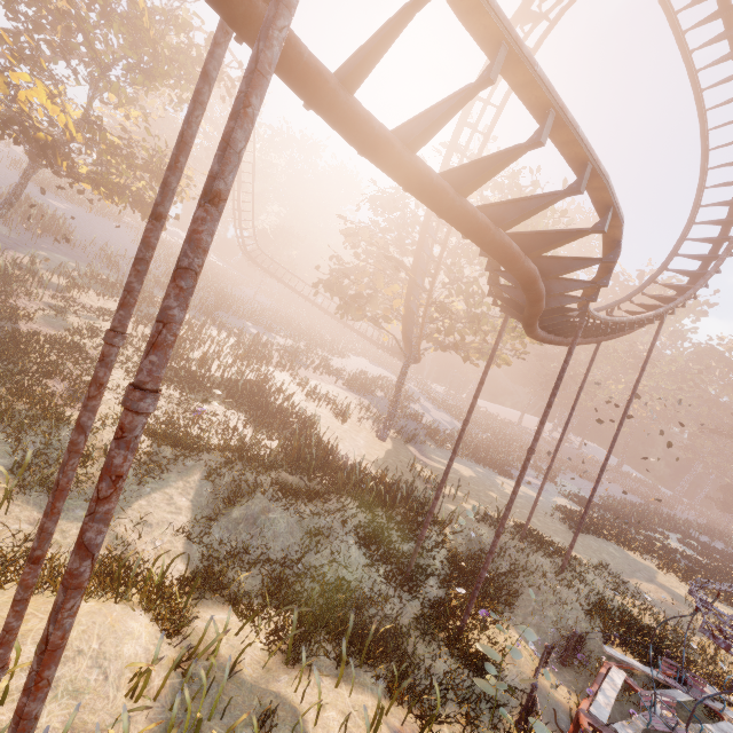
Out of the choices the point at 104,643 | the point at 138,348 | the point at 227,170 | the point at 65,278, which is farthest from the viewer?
the point at 65,278

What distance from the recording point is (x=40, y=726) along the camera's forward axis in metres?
5.02

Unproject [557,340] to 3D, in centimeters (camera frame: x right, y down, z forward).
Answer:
(615, -83, 1183)

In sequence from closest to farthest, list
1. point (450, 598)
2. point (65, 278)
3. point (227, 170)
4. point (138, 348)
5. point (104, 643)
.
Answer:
point (227, 170)
point (104, 643)
point (450, 598)
point (138, 348)
point (65, 278)

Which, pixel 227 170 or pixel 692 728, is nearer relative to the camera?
pixel 227 170

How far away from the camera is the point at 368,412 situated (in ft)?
98.0

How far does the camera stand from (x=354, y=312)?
25.4m

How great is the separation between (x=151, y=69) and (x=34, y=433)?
18097mm

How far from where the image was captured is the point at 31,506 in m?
8.85

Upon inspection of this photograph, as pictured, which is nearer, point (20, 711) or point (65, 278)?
point (20, 711)

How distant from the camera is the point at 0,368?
12.0 m

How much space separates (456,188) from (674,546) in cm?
3775

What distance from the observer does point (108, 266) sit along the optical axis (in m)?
27.5

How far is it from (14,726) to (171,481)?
392 inches

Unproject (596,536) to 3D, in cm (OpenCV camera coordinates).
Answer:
(1458, 1080, 2327)

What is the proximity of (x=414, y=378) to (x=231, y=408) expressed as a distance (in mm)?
45774

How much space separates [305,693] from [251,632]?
1777 mm

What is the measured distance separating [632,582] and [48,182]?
60.3 m

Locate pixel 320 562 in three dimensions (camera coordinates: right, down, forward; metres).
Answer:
(-1.41, 5.95, 11.11)

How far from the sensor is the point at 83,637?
609cm

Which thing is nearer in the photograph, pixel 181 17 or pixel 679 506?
pixel 181 17

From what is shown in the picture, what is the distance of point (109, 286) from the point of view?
2394 cm

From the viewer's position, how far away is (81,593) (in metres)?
2.47
